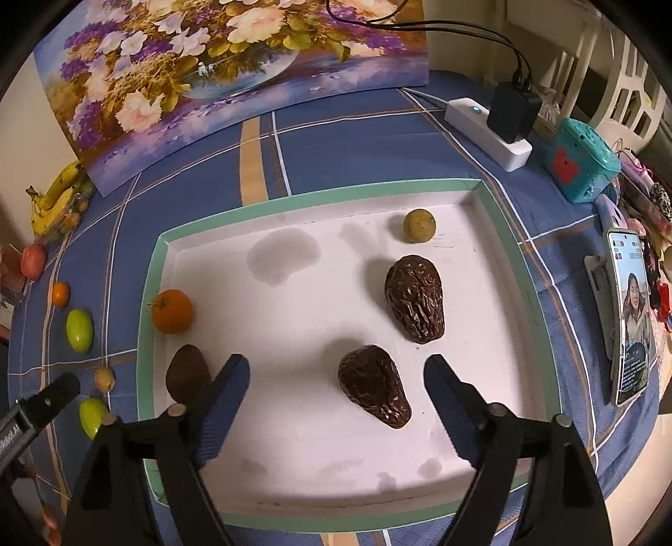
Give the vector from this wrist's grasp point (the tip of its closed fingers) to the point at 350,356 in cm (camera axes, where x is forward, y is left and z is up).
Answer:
(1.5, -0.8, -0.3)

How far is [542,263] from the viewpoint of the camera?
0.575 feet

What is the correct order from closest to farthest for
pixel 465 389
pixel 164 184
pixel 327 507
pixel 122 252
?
pixel 465 389
pixel 327 507
pixel 122 252
pixel 164 184

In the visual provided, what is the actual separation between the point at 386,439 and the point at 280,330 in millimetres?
104

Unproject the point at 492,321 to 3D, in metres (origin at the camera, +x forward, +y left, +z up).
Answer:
(0.163, -0.116, -0.024)

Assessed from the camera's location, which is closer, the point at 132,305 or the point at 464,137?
the point at 132,305

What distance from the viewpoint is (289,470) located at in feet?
0.460

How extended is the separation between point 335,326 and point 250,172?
18.3cm

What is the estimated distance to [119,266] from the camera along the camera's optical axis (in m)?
0.225

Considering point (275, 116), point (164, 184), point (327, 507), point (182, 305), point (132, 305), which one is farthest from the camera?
point (275, 116)

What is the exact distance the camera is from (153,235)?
0.231 meters

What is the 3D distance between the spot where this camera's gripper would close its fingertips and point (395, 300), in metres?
0.054

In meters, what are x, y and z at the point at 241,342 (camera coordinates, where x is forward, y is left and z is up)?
(0.177, 0.068, -0.040)

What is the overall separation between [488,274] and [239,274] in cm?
19.9

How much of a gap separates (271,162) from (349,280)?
0.157 metres

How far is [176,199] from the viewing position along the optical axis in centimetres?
24.7

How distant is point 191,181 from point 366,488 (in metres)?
0.346

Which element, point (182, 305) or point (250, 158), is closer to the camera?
point (182, 305)

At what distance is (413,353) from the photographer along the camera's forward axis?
16.3 centimetres

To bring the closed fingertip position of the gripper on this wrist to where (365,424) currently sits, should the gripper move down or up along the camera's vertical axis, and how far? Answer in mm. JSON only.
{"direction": "down", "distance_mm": 51}

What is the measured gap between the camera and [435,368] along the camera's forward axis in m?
0.093

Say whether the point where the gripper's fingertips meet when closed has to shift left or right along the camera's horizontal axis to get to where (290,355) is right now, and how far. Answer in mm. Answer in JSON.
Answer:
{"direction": "left", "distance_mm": 31}

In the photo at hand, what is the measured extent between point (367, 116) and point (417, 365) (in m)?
0.288

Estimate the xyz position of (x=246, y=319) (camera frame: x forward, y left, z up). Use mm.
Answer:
(184, 66, -23)

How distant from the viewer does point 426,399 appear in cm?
15.0

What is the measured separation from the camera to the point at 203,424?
6.4 centimetres

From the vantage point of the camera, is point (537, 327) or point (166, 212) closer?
point (537, 327)
